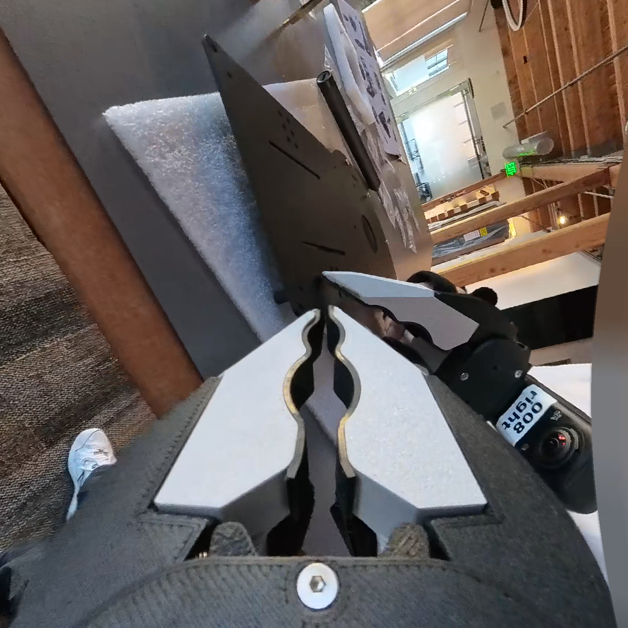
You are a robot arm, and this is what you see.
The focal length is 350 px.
The extra depth of the black rod at [344, 129] over the point at [111, 33] is 27 cm.
The distance between the lens and the white foam sheet at [200, 169] is 15 cm.
The actual distance between the white foam sheet at [200, 169] and the shoe at [89, 462] is close to 111 cm.
The depth at the thin black metal plate at [308, 178] is 23 cm.
Comparing the shoe at [89, 462] with the point at [577, 81], the object at greater depth is the point at [577, 81].
When the point at [338, 494] and the point at [521, 437] are compared by camera distance, the farther is the point at [521, 437].
